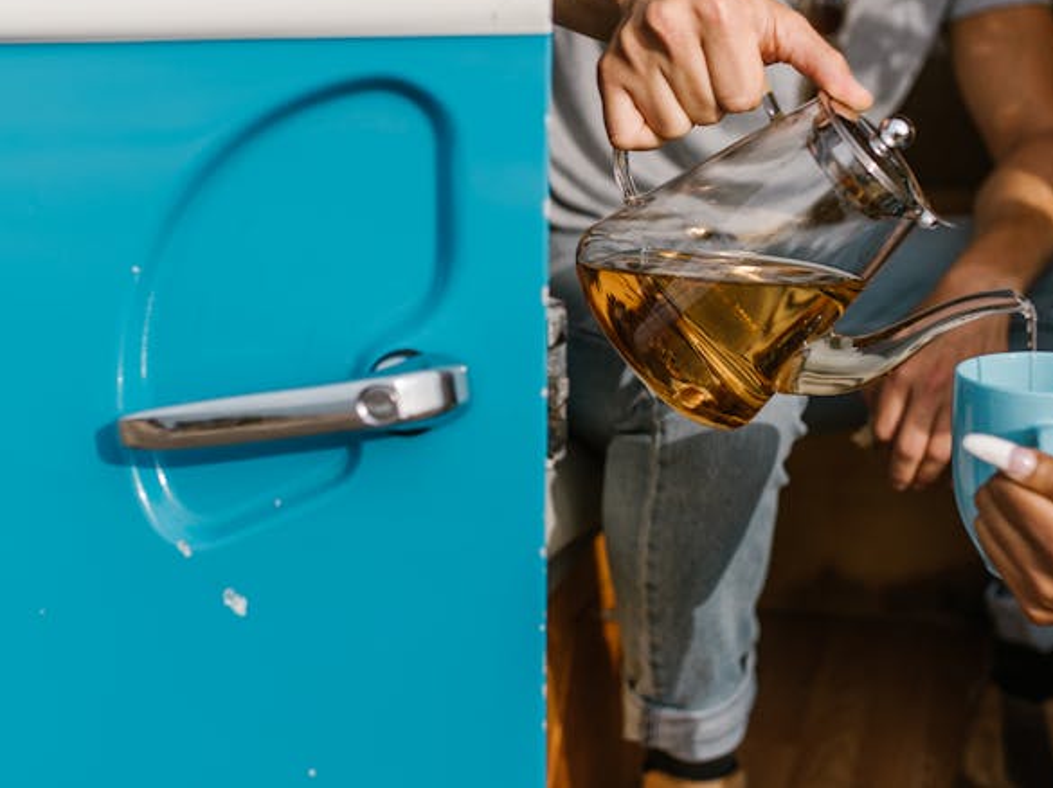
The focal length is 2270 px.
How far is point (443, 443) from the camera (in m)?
1.011
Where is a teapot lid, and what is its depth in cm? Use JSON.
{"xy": [879, 162], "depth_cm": 105.4}
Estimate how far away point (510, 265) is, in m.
0.997
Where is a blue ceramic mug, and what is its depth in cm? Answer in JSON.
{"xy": [1048, 416], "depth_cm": 102.6}
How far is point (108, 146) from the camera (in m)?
0.988
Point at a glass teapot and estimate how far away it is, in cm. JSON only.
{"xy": [764, 265], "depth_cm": 106.1}
